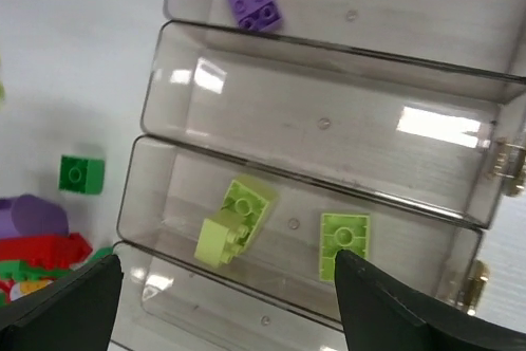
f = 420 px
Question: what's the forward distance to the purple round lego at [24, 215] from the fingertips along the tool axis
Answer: 14.0 centimeters

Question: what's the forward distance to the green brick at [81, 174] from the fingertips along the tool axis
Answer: 17.3 centimeters

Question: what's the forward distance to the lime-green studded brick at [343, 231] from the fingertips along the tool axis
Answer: 9.1 centimeters

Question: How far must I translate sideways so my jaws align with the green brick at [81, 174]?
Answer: Left by 13.3 centimeters

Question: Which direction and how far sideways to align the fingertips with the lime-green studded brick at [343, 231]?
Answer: Right by 7.6 centimeters

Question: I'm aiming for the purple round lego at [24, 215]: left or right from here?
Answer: Left

